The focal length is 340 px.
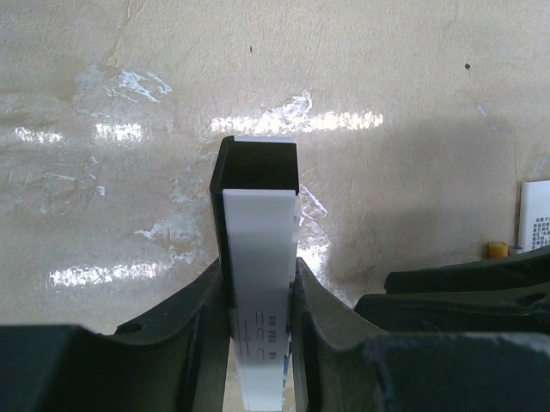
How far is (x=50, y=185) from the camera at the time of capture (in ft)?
0.55

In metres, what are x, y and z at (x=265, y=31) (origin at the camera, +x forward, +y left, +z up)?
(0.172, 0.008, 0.092)

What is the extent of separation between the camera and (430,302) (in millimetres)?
143

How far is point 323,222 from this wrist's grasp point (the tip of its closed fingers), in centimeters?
5.9

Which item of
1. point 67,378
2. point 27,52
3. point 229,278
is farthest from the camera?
point 27,52

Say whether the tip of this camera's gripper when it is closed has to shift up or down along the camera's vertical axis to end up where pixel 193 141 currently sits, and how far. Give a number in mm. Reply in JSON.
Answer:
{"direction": "up", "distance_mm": 60}

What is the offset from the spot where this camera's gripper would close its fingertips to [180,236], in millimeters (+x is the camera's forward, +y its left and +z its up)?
(34, 46, 9)

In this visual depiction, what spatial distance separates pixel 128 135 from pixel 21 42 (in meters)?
0.06

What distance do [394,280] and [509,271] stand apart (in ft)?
0.19

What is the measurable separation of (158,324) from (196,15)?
0.501ft

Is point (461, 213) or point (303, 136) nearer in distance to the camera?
point (303, 136)

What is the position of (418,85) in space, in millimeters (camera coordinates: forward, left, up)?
(190, -79, 70)

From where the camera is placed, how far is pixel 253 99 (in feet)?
0.58

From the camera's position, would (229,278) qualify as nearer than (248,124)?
Yes

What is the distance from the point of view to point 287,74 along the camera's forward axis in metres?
0.18

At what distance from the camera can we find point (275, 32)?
0.17 m

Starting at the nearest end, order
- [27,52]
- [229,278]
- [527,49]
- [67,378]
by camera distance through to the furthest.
[67,378] → [229,278] → [27,52] → [527,49]

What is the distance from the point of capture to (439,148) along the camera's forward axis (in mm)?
198

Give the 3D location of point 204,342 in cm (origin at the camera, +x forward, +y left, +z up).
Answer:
(8.2, 1.9, -3.3)

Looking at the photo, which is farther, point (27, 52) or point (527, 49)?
point (527, 49)

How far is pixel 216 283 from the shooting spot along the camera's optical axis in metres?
0.11

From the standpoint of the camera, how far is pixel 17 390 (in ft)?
0.10

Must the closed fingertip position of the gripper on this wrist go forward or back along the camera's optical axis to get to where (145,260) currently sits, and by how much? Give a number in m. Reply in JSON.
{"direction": "forward", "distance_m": 0.033}

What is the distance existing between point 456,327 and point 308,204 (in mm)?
94

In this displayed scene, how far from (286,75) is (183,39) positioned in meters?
0.06

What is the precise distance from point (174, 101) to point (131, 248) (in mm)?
81

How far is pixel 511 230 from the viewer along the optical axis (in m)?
0.22
